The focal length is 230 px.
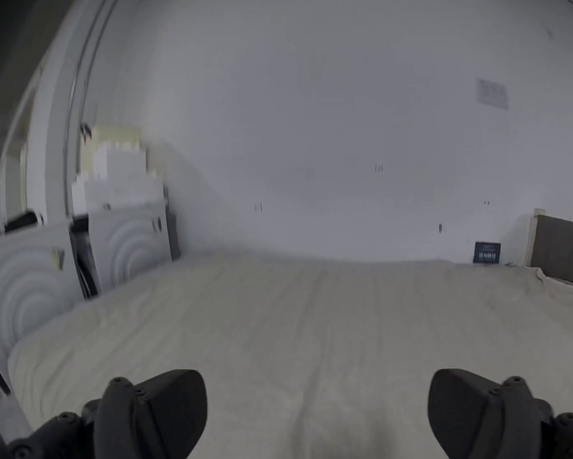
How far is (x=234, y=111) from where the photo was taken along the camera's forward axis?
125.3 centimetres

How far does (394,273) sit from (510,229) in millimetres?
794

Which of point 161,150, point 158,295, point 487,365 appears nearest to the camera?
point 487,365

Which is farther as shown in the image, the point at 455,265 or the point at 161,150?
the point at 161,150

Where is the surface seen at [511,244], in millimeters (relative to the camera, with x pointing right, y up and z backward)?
(1237, -37, -883)

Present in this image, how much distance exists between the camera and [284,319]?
588 millimetres

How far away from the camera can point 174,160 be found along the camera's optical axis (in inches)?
56.37

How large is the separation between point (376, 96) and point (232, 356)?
1247mm

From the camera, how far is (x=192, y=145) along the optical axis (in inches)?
54.11

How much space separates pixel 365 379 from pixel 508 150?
1361 mm

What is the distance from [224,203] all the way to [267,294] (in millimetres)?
780

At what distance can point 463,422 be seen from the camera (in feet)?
0.146

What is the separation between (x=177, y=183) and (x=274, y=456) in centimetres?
154.7

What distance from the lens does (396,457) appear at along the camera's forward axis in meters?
0.183

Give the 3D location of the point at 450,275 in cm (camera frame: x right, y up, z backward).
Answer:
(68.5, -17.6, -80.5)

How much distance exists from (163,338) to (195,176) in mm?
1111

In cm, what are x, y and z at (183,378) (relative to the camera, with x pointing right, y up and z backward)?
(-4.3, -5.7, -7.6)

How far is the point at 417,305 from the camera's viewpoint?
0.596m

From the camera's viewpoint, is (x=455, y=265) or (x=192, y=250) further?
(x=192, y=250)

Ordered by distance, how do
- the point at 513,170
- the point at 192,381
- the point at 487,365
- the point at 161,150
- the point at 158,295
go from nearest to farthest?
the point at 192,381, the point at 487,365, the point at 158,295, the point at 513,170, the point at 161,150

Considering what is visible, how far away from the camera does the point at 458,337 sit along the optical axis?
410 millimetres

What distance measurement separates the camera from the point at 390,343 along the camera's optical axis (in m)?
0.443

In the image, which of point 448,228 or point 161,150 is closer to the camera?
point 448,228
